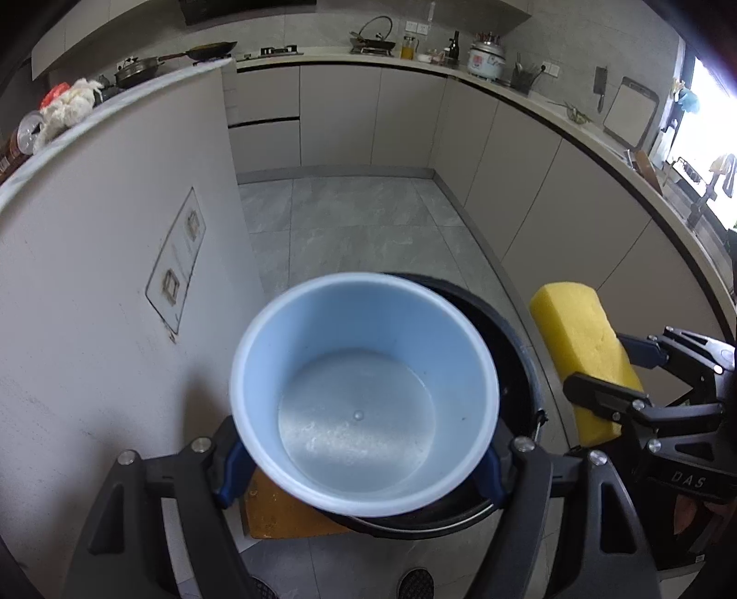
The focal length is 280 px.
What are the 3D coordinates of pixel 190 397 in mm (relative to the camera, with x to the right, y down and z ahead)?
(-197, 96, 277)

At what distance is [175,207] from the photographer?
26.2 cm

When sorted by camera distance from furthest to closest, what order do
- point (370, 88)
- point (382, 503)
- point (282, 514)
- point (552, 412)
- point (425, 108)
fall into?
point (425, 108) > point (370, 88) > point (552, 412) > point (282, 514) > point (382, 503)

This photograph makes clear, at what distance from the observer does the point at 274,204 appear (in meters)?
1.458

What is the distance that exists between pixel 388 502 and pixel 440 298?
74 mm

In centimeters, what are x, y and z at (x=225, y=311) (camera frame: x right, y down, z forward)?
(-23.1, -0.6, 45.2)

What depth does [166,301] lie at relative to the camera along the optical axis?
0.248 metres

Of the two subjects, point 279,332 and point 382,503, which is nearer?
point 382,503

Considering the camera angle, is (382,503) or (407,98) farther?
(407,98)

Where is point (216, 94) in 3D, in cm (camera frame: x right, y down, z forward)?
(-23.7, -36.7, 31.6)

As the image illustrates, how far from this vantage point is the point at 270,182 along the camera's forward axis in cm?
160.0

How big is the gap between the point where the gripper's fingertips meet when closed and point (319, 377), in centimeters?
2.2

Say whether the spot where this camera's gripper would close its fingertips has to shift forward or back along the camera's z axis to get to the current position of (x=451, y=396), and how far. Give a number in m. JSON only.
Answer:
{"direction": "back", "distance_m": 0.027}

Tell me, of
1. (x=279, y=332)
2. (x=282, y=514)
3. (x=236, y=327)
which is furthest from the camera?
(x=236, y=327)

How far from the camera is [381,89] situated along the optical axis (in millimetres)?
1189

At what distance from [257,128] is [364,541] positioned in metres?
1.932

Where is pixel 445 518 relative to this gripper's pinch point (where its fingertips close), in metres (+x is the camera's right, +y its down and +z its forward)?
(0.063, 0.112, 0.027)

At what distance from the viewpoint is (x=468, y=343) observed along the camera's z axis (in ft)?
0.317

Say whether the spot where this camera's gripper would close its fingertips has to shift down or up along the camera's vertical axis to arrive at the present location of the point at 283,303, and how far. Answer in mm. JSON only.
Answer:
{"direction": "up", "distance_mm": 39}

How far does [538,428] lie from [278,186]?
1774 mm

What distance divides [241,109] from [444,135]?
1198mm

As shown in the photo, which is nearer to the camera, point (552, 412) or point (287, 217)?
point (552, 412)

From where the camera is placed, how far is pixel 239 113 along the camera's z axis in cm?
116.7

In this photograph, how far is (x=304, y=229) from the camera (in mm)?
1345

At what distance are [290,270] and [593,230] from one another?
1180 mm

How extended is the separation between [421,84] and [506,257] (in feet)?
3.571

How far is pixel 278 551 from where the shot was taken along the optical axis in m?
0.583
